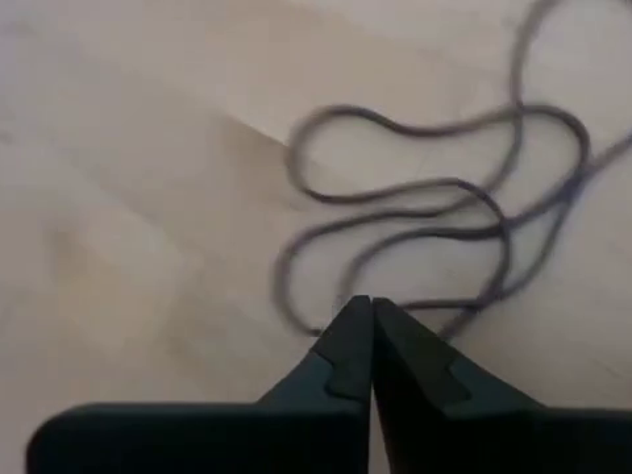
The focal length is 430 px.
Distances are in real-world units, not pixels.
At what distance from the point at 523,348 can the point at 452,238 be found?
3.5cm

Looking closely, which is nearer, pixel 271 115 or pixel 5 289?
pixel 271 115

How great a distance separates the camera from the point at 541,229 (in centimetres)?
11.4

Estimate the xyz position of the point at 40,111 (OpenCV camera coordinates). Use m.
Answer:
(-0.117, -0.054, 0.185)

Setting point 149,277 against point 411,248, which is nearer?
point 411,248

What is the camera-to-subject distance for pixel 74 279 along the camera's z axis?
0.161 meters

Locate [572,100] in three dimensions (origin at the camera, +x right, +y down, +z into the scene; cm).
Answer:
(7.3, -3.9, 11.8)

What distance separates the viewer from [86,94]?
179 millimetres

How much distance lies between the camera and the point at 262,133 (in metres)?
0.148

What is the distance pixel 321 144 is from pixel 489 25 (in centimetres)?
6.3

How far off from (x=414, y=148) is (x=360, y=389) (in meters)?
0.088

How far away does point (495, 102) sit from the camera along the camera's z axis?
0.125m

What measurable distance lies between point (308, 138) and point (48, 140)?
0.116m

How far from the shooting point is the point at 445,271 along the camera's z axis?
12.0 centimetres

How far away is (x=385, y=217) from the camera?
0.128m

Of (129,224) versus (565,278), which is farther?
(129,224)

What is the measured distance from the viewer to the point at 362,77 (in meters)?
0.140

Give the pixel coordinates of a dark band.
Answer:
[465,198]
